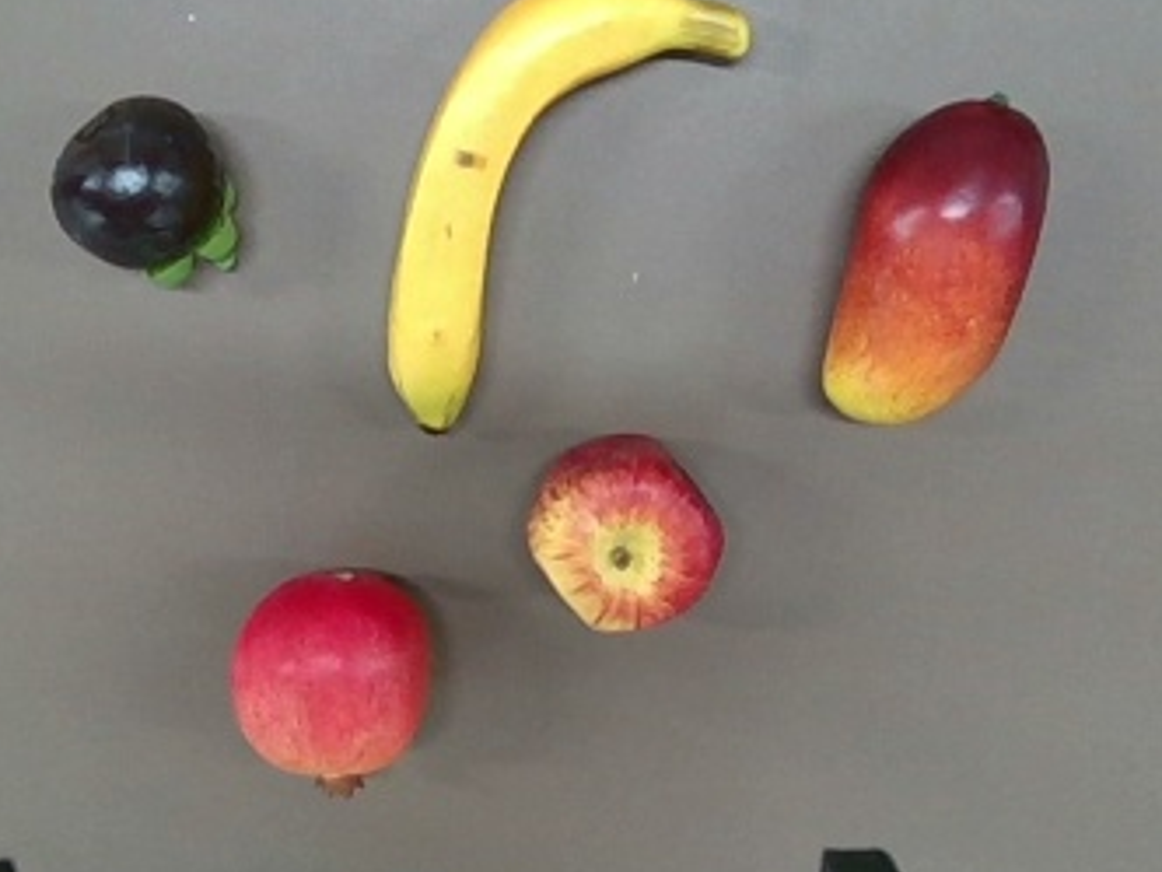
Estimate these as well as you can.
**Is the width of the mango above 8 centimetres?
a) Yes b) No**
b

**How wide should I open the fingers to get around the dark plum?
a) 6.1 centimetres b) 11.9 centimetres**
a

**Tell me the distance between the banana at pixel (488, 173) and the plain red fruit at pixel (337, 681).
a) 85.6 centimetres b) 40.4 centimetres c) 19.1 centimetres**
c

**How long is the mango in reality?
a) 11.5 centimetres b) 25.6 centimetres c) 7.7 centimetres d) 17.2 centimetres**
a

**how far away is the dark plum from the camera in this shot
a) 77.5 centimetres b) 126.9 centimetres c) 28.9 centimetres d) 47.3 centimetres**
d

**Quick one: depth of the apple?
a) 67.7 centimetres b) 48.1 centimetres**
b

